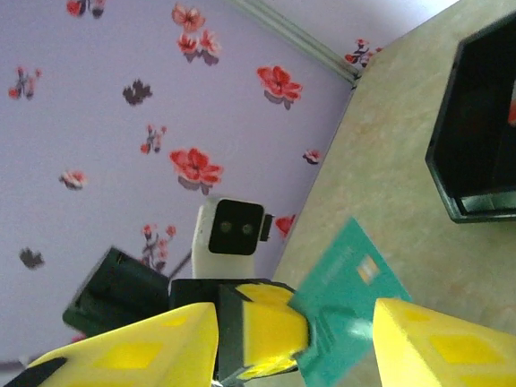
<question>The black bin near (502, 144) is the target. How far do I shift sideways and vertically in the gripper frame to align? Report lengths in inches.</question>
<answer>Go 8.1 inches right and 1.5 inches down.</answer>
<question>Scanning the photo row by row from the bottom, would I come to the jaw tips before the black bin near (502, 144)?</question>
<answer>Yes.</answer>
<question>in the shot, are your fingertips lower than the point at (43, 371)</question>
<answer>No.</answer>
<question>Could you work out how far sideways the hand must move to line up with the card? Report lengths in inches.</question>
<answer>1.2 inches right, roughly.</answer>
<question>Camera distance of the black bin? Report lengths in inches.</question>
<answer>Its depth is about 13.3 inches.</answer>
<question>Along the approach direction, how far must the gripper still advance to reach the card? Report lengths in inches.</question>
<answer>It's 2.3 inches.</answer>
